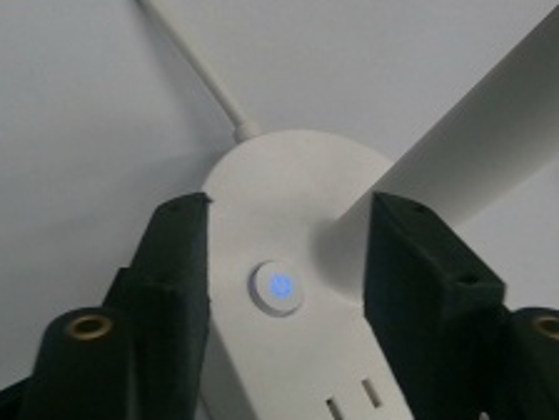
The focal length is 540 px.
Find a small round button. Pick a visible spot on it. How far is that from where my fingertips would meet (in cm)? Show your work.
Where the fingertips would meet: pixel (285, 238), depth ≈ 11.4 cm
Small round button: pixel (273, 278), depth ≈ 15.2 cm
Ahead = object depth − fingertip depth = 15.2 − 11.4 = 3.8 cm
Right of the fingertips ≈ 0.0 cm
Down from the fingertips ≈ 1.4 cm
Total distance = √(ahead² + right² + down²) = √(3.8² + 0.0² + 1.4²) = 4.0 cm
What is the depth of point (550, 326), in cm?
7.0
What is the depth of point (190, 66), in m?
0.23
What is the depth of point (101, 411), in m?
0.06
